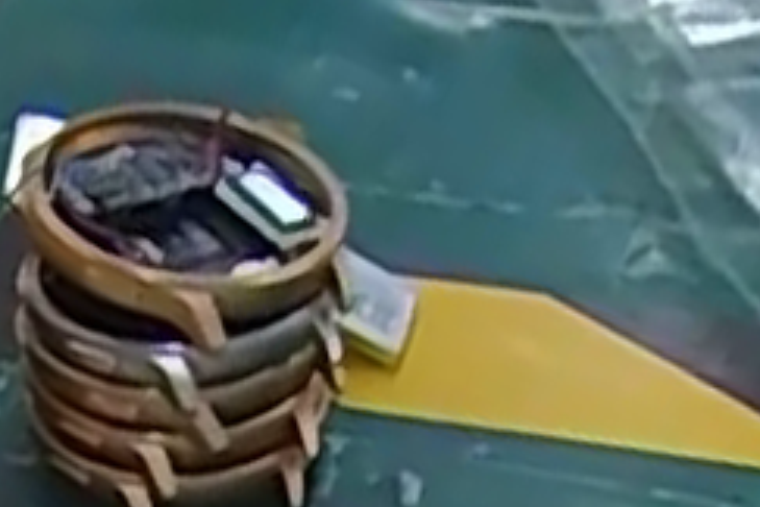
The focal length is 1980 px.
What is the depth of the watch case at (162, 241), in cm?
27.7
